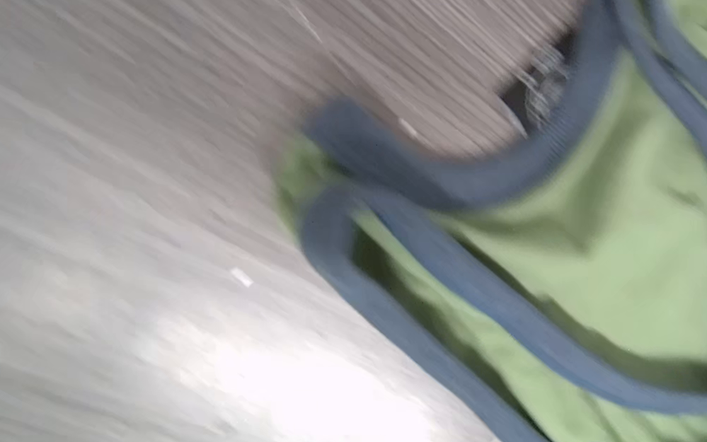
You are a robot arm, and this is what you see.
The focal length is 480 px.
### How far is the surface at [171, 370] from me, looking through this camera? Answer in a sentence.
The z-distance from the camera to the surface at [171, 370] is 171mm.

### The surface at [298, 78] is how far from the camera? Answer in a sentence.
The camera's distance to the surface at [298, 78] comes out to 157mm.

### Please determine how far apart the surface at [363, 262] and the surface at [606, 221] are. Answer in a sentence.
From the surface at [363, 262] to the surface at [606, 221] it is 106mm.

